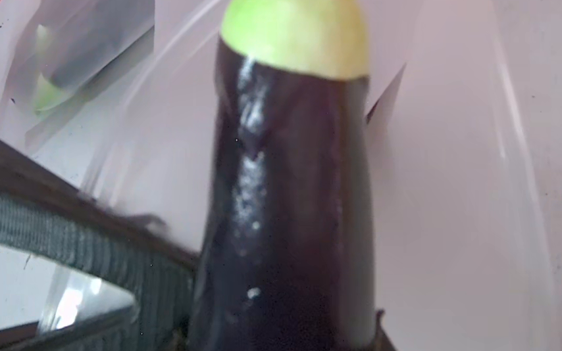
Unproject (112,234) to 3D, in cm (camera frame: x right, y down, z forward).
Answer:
(-3.9, 1.2, 10.5)

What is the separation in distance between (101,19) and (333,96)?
1.119 feet

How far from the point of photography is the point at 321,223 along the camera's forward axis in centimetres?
7.4

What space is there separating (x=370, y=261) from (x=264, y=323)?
0.021m

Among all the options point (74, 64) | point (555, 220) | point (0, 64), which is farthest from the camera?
point (0, 64)

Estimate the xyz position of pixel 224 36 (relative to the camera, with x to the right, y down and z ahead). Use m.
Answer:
(-0.010, -0.022, 0.073)

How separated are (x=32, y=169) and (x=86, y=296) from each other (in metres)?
0.032

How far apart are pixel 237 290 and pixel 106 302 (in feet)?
0.162

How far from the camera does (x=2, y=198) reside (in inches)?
3.72

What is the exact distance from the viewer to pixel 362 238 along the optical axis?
7.8 centimetres

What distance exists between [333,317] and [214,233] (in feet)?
0.077

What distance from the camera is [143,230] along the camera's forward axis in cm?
11.2

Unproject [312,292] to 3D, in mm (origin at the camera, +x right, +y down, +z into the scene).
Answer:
(5, 17, 76)

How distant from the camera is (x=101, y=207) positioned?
112mm

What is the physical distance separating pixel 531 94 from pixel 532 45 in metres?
0.026

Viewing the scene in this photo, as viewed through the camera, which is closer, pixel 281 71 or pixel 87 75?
pixel 281 71

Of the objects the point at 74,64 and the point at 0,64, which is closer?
the point at 74,64

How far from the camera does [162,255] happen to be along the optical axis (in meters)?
0.108

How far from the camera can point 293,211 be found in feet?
0.240

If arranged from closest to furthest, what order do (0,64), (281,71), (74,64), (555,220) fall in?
(281,71), (555,220), (74,64), (0,64)

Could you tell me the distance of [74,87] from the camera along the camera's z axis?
1.200 ft

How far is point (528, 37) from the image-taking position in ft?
0.713

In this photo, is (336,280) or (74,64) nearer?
(336,280)
